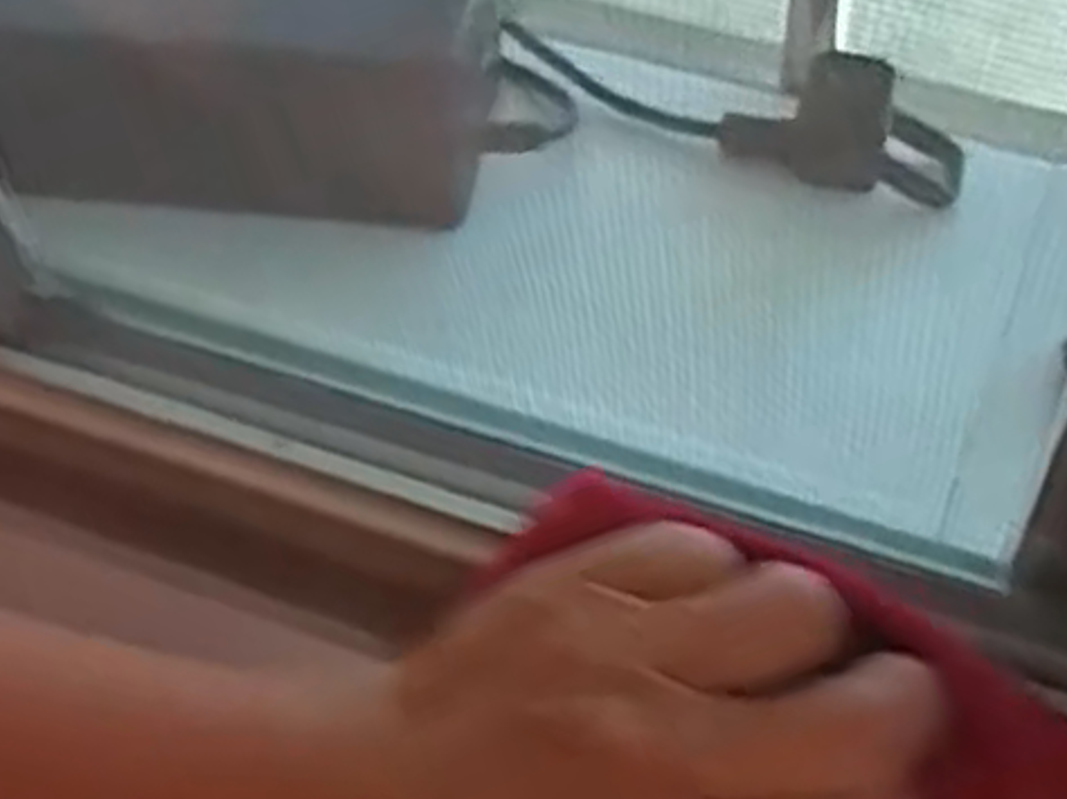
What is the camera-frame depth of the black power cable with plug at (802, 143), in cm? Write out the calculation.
Opposite edges: (545, 65), (950, 138)
Actual size across the line of sight ~ 14.2 cm
Size in pixels = sqrt((950 - 545)**2 + (138 - 65)**2) = 412 px
Focal length ~ 1480 px
Distance = focal length * actual size / size in pixels = 1480 * 14.2 / 412 = 51.0 cm
